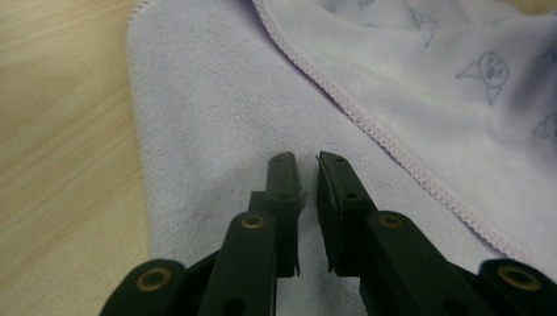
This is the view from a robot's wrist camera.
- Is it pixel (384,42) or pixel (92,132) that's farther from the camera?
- Pixel (384,42)
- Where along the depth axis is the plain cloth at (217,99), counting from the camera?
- 112 mm
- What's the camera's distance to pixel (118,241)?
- 96 mm
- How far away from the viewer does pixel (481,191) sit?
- 143 mm
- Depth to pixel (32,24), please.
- 124 mm
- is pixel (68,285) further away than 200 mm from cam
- No
